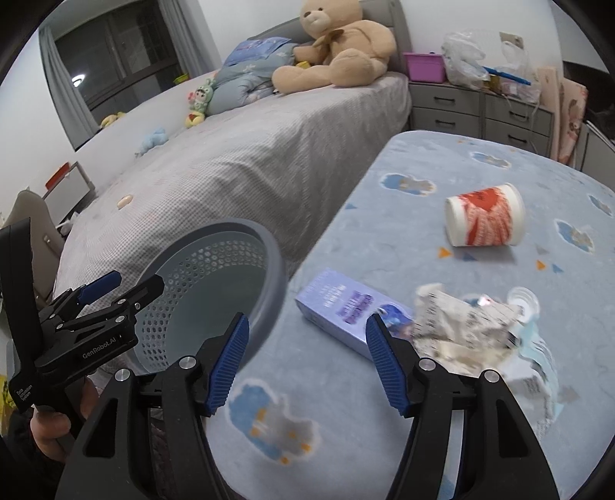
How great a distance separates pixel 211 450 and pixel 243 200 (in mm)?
459

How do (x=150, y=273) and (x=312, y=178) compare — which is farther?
(x=312, y=178)

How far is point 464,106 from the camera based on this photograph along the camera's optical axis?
92.0 cm

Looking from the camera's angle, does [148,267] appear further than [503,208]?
Yes

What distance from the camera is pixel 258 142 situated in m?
0.500

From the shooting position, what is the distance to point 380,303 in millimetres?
176

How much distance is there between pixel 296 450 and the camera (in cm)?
13.7

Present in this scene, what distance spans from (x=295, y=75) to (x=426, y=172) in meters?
1.017

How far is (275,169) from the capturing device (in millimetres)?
532

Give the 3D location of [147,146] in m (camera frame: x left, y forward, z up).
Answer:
(1.133, 1.248, 0.788)

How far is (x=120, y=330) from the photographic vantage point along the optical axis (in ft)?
0.337

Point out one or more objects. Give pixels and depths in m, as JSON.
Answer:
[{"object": "red-and-white paper cup", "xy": [484, 219], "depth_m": 0.181}, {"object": "desk", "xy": [346, 404], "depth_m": 0.157}, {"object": "purple box", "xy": [342, 308], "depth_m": 0.182}]

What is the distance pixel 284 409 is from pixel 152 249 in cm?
35.7

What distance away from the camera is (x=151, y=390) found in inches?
2.48

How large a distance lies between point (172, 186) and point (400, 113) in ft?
3.760

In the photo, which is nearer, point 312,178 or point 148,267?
point 148,267

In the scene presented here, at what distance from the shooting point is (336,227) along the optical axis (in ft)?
0.974

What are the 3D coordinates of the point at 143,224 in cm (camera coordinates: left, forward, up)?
(30.6, 35.9, 6.3)
